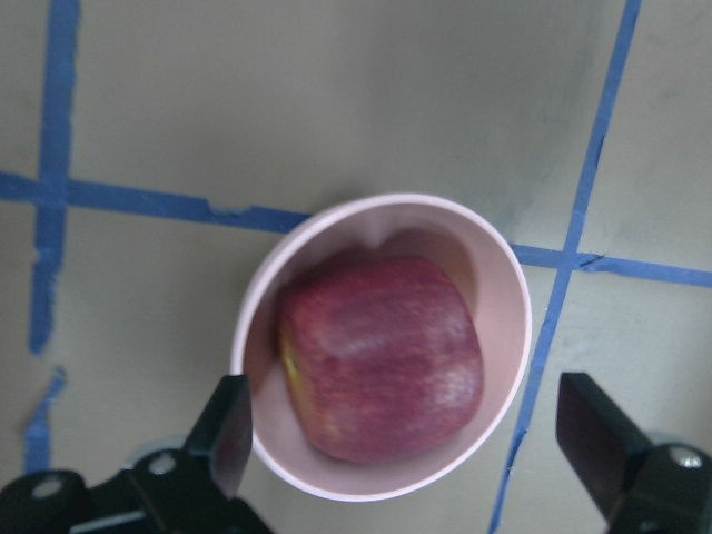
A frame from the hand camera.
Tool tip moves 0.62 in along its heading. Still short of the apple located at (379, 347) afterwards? Yes
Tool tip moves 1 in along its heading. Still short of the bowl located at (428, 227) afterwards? Yes
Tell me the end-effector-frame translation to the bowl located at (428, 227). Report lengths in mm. Right 13 mm / up 42 mm / forward 60 mm
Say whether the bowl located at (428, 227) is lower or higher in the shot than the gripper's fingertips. Higher
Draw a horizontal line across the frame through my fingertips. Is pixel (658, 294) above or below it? Above
